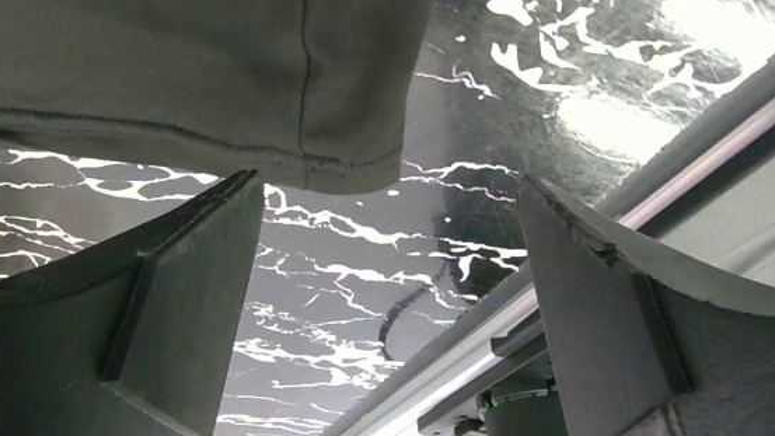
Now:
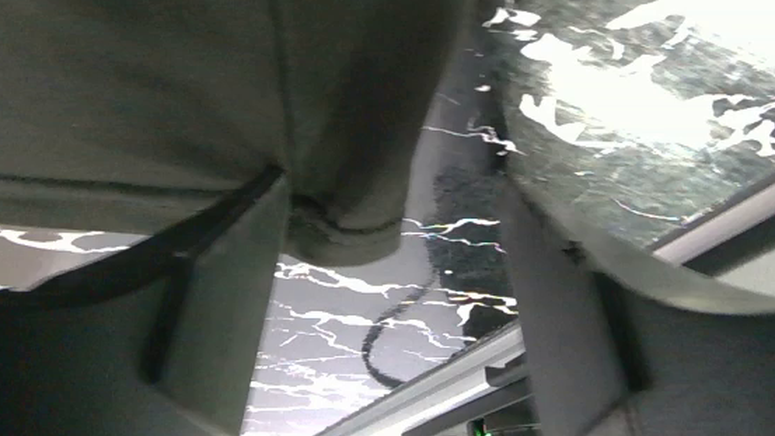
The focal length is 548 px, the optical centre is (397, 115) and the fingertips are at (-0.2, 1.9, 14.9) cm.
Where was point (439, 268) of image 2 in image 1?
[439, 215]
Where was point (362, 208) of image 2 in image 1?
[367, 145]
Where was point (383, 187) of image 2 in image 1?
[383, 124]
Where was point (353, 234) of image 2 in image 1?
[366, 168]
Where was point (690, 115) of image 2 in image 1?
[624, 60]
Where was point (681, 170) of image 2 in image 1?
[628, 112]
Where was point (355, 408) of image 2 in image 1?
[372, 385]
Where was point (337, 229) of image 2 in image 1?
[348, 166]
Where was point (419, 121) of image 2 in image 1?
[411, 67]
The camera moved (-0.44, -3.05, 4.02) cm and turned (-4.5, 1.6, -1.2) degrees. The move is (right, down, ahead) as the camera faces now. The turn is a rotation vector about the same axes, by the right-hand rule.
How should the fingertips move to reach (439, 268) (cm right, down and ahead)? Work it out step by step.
Match in image 1: (439, 215)
Lens distortion: small
Corrected for the turn = (439, 215) rotated by (4.5, -1.6, 1.2) degrees = (422, 172)
Disparity in y = 172 - 268 = -96 px
Pixels from centre = 172 - 115 = 57 px
Depth = (focal length * move down - pixels from centre * move ahead) / disparity = (548 * (-3.05) - 57 * 4.02) / (-96) = (-1671.4 - 229.14) / (-96) = -1900.54 / (-96) = 19.8 cm
Right of the camera = (x - centre x) * depth / focal length = (439 - 397) * 19.8 / 548 = 1.5 cm
Down from the camera = (y - centre y) * depth / focal length = (268 - 115) * 19.8 / 548 = 5.5 cm
Offset = (right, down, depth) - fingertips = (1.5, 5.5, 19.8) - (-0.2, 1.9, 14.9) = (1.7, 3.6, 4.9) cm
Between the fingers? no
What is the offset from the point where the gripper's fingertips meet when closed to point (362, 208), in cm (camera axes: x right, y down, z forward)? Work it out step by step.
Match in image 1: (367, 145)
Lens distortion: small
Corrected for the turn = (367, 145) rotated by (4.5, -1.6, 1.2) degrees = (351, 101)
Disparity in y = 101 - 208 = -107 px
Pixels from centre = 101 - 115 = -14 px
Depth = (focal length * move down - pixels from centre * move ahead) / disparity = (548 * (-3.05) - (-14) * 4.02) / (-107) = (-1671.4 - (-56.28)) / (-107) = -1615.12 / (-107) = 15.1 cm
Right of the camera = (x - centre x) * depth / focal length = (362 - 397) * 15.1 / 548 = -1.0 cm
Down from the camera = (y - centre y) * depth / focal length = (208 - 115) * 15.1 / 548 = 2.6 cm
Offset = (right, down, depth) - fingertips = (-1.0, 2.6, 15.1) - (-0.2, 1.9, 14.9) = (-0.8, 0.7, 0.2) cm
Between the fingers? yes
